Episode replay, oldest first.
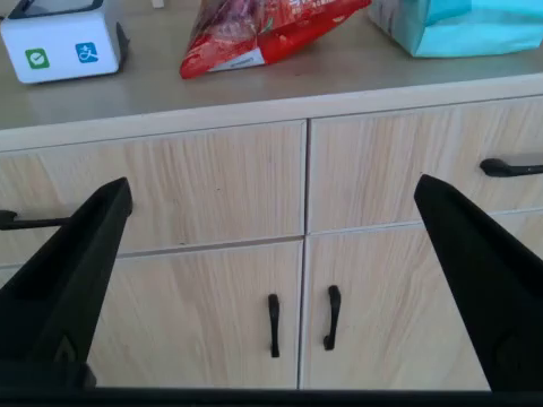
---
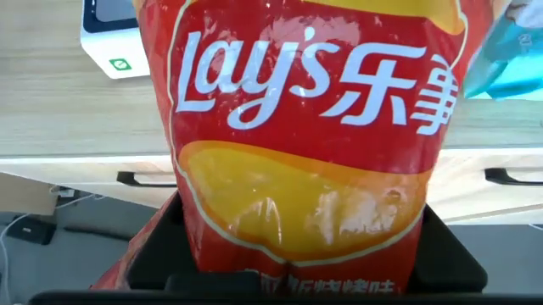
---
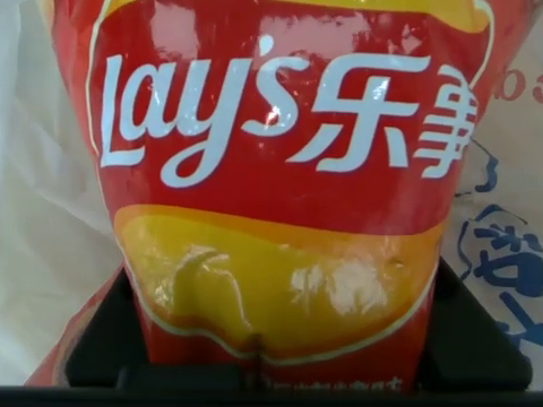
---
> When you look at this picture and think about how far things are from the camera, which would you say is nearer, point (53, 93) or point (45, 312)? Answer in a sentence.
That's point (45, 312).
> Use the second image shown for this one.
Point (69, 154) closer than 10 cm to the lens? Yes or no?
No.
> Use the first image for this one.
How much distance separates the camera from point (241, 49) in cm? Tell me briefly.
Roughly 25.1 cm from the viewpoint.
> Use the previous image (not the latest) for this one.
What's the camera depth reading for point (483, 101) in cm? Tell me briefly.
Looks like 22.5 cm.
